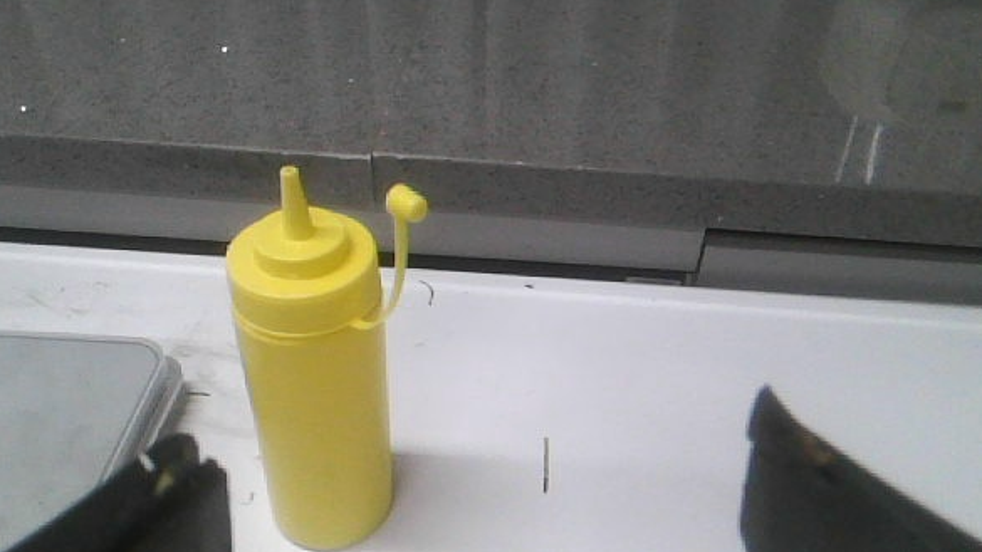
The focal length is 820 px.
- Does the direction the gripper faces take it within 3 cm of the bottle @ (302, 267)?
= No.
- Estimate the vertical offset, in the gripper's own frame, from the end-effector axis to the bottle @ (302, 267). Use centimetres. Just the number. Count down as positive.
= 4.2
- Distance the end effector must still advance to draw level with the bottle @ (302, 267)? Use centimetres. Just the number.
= 19.4
